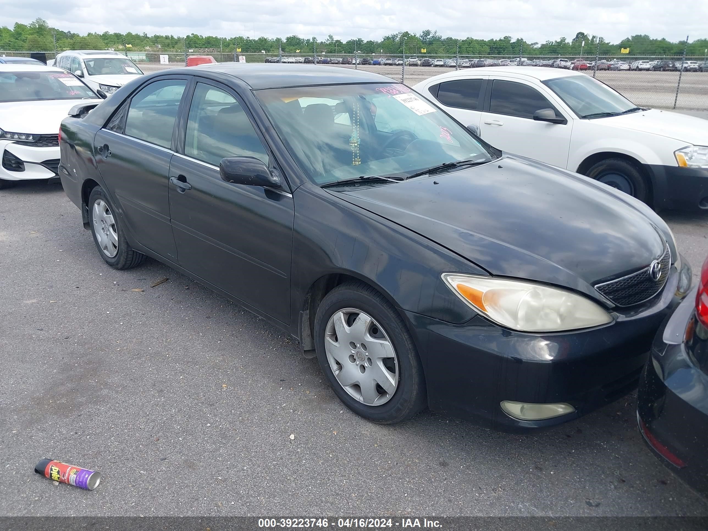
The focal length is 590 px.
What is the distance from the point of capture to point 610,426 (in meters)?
2.98

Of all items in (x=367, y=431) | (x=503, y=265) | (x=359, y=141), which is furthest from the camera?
(x=359, y=141)

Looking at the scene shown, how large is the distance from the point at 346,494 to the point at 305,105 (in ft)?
7.24

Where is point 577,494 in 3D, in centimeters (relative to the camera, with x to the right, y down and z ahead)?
(95, 98, 253)

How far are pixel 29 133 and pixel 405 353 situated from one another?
23.0ft

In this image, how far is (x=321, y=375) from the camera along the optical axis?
11.5 feet

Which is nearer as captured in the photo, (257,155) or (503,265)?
(503,265)

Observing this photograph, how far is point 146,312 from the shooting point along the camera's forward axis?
4363 mm

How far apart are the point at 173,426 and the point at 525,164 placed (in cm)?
266

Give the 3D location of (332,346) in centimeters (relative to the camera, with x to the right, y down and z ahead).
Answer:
(-11, 43, 311)

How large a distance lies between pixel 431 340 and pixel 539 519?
835 mm

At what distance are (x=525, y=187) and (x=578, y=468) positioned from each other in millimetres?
1498

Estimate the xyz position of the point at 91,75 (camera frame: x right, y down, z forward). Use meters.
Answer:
(-6.72, -4.87, 15.19)

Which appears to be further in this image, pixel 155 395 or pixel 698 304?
pixel 155 395

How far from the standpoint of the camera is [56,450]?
2.85 metres

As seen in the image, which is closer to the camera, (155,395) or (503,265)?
(503,265)

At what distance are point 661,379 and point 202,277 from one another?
2790mm

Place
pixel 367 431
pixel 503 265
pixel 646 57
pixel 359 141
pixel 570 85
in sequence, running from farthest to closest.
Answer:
pixel 646 57 > pixel 570 85 > pixel 359 141 > pixel 367 431 > pixel 503 265

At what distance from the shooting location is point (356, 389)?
3.09m

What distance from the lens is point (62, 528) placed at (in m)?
2.39

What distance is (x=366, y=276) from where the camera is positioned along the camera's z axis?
2.75 m

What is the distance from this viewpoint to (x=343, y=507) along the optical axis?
2.48m

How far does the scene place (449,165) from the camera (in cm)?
366
